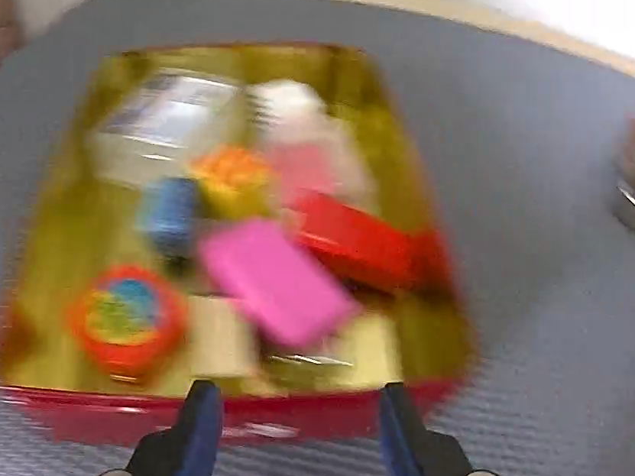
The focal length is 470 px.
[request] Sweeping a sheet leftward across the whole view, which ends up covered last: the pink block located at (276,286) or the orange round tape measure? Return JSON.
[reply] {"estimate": "the orange round tape measure"}
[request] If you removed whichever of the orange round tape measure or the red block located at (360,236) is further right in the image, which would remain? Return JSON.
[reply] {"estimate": "the orange round tape measure"}
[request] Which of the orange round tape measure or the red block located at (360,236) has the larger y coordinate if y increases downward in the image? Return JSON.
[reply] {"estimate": "the orange round tape measure"}
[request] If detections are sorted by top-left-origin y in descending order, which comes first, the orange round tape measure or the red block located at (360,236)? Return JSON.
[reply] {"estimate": "the orange round tape measure"}
